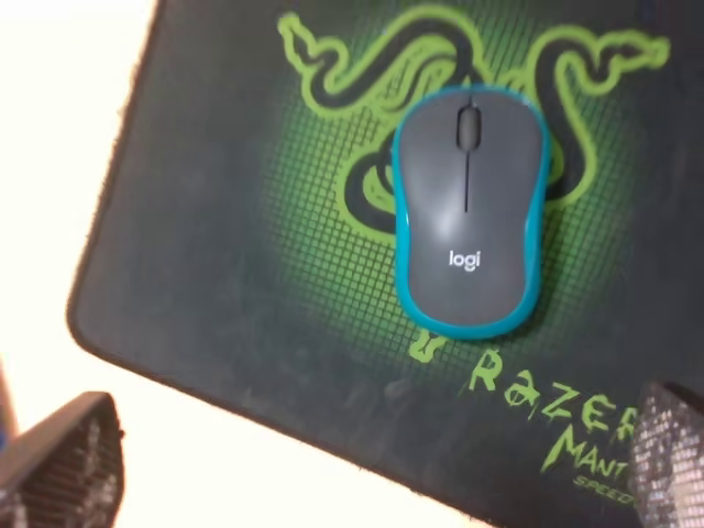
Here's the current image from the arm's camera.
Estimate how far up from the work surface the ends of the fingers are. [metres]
roughly 0.168 m
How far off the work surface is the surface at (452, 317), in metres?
roughly 0.030 m
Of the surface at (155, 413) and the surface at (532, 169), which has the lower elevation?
the surface at (155, 413)
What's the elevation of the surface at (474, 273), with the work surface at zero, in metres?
roughly 0.035 m
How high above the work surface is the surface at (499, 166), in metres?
roughly 0.031 m
